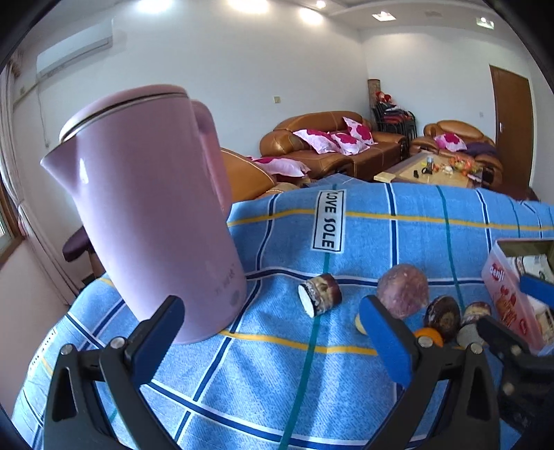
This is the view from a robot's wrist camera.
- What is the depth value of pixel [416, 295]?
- Around 0.135 m.
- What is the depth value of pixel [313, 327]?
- Around 0.171 m.
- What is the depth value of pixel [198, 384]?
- Around 0.136 m.
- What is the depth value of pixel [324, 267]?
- Around 0.216 m.
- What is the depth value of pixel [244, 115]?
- Around 2.012 m.
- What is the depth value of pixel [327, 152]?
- Around 1.861 m.
